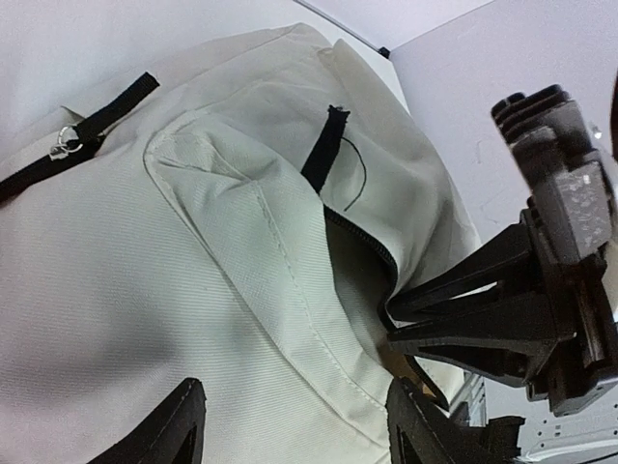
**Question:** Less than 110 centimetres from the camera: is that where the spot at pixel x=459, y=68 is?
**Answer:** Yes.

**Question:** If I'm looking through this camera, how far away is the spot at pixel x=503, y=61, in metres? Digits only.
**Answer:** 0.512

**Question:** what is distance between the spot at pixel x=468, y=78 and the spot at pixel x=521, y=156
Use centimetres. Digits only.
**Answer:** 64.0

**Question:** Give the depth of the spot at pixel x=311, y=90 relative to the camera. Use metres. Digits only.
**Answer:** 0.183

